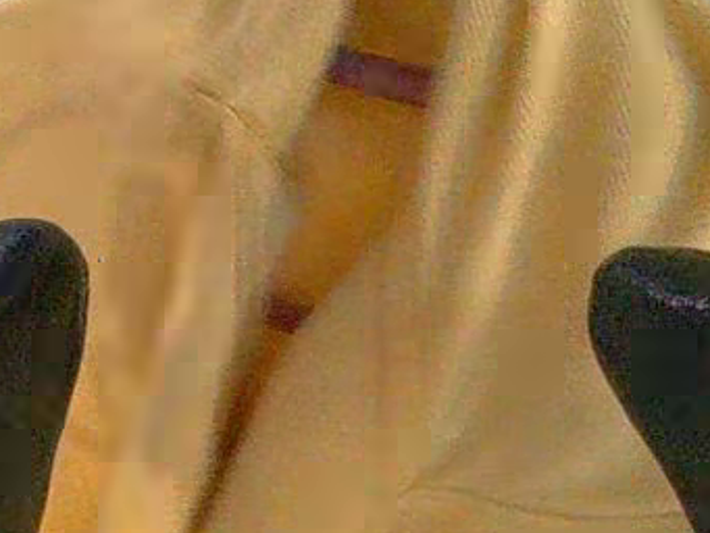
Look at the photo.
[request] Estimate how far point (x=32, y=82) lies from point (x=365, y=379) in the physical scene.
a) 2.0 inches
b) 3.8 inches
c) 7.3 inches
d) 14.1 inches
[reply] b)
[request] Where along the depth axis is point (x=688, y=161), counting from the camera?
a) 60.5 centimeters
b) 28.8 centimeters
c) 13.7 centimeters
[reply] c)
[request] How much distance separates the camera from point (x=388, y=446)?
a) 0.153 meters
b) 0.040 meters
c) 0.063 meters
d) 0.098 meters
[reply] a)
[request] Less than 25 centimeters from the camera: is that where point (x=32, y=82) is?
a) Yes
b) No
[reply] a)
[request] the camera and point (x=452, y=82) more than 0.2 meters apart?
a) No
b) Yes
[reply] a)
